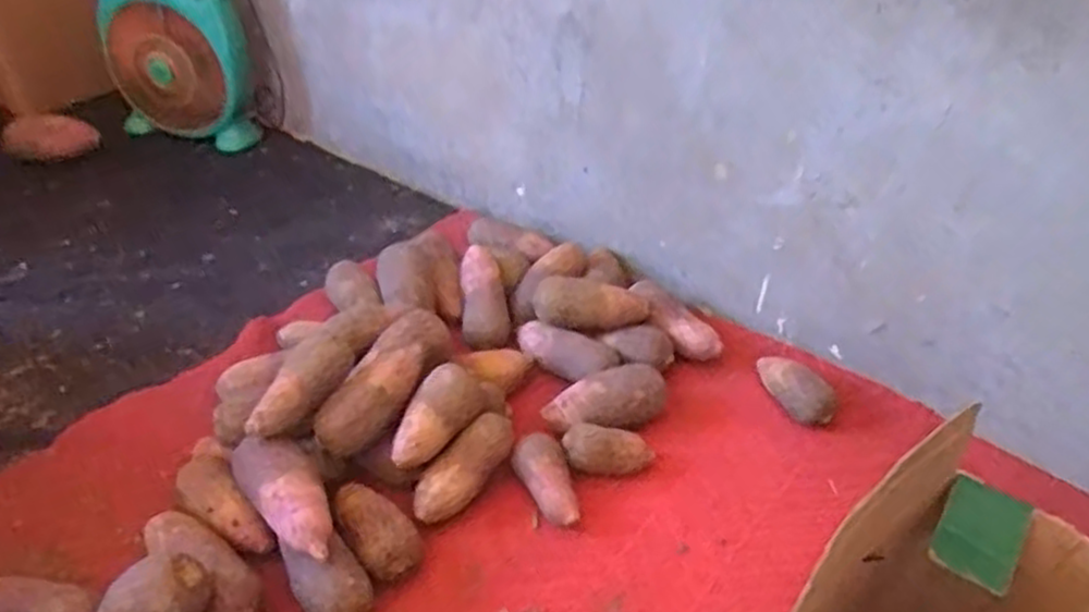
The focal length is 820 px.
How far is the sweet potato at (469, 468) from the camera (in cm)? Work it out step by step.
Opposite edges: (511, 420), (416, 518)
Physical span ≈ 16.6 cm
Span in the image = √((511 - 416)² + (518 - 420)²) = 136 px
Distance = focal length × physical span / span in the image = 820 × 16.6 / 136 = 100.1 cm
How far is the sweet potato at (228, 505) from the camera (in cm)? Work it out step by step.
Opposite edges: (200, 438), (261, 554)
Physical span ≈ 15.2 cm
Span in the image = √((261 - 200)² + (554 - 438)²) = 131 px
Distance = focal length × physical span / span in the image = 820 × 15.2 / 131 = 95.1 cm
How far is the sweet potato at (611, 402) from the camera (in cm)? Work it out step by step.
Opposite edges: (542, 418), (666, 385)
Physical span ≈ 17.0 cm
Span in the image = √((666 - 542)² + (418 - 385)²) = 128 px
Distance = focal length × physical span / span in the image = 820 × 17.0 / 128 = 108.9 cm
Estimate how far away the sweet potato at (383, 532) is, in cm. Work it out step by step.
Opposite edges: (345, 484), (407, 572)
Physical span ≈ 12.2 cm
Span in the image = √((407 - 345)² + (572 - 484)²) = 108 px
Distance = focal length × physical span / span in the image = 820 × 12.2 / 108 = 92.6 cm
